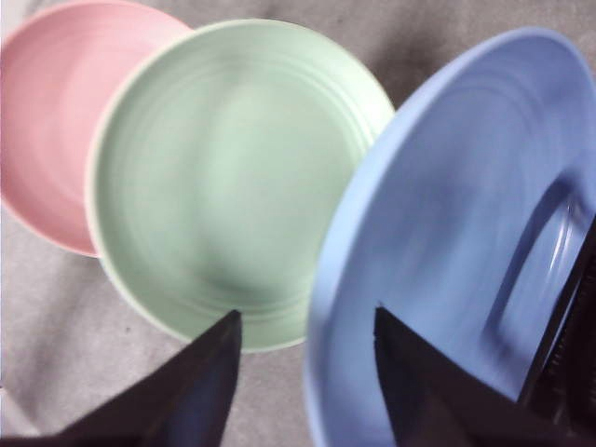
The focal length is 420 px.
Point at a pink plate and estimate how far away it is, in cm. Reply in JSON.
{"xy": [69, 58], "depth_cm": 32.8}
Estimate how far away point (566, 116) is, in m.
0.196
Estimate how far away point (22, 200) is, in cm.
33.0
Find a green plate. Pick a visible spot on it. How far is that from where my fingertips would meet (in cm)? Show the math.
Where the fingertips would meet: pixel (308, 322), depth ≈ 12.3 cm
Green plate: pixel (230, 146), depth ≈ 27.2 cm
Forward = object depth - fingertip depth = 27.2 - 12.3 = 14.9 cm
Right of the fingertips ≈ -5.0 cm
Down from the fingertips ≈ -7.9 cm
Total distance = √(forward² + right² + down²) = √(14.9² + (-5.0)² + (-7.9)²) = 17.6 cm
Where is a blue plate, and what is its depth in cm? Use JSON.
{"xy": [464, 214], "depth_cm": 19.4}
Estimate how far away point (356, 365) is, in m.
0.141
